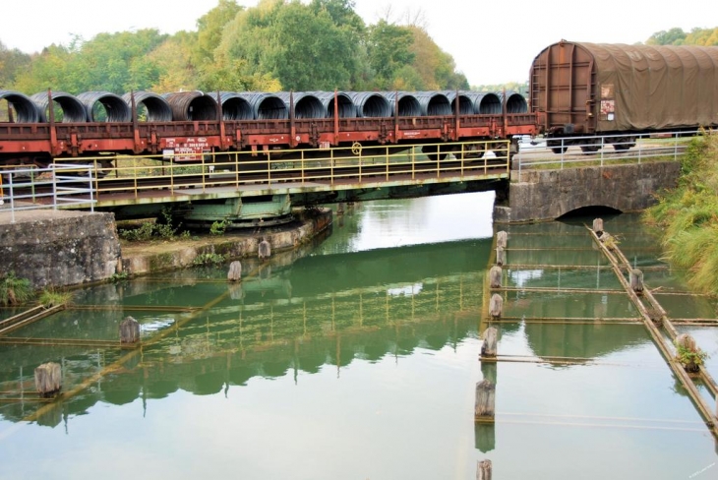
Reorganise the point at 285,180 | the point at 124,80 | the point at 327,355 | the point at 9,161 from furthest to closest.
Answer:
the point at 124,80 > the point at 285,180 > the point at 9,161 > the point at 327,355

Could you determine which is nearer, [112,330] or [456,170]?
[112,330]

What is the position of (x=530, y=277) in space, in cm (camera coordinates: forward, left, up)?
(1806, -374, -83)

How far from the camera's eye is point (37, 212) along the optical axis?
651 inches

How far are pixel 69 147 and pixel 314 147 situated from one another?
267 inches

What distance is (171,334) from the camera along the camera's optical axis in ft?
45.8

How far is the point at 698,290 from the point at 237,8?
5983cm

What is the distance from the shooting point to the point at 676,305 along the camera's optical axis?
1518cm

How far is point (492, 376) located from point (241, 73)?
134ft

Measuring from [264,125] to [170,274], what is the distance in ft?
19.4

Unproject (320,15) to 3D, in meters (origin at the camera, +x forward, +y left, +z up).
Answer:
(59.12, 2.77, 16.03)

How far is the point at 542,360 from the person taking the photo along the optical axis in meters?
12.3

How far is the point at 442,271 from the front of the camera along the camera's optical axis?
1969 centimetres

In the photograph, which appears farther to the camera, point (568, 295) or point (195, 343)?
point (568, 295)

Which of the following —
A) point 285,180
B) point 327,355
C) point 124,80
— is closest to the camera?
point 327,355

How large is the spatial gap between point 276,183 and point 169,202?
3.64 metres

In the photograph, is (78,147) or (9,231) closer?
(9,231)

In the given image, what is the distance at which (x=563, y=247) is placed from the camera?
2122 centimetres

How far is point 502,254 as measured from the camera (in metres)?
18.8

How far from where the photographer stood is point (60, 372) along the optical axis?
11320mm

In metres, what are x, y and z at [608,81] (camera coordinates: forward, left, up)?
(26.64, -8.01, 5.10)

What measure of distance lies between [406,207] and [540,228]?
9301 mm

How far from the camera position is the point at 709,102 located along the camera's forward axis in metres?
29.1
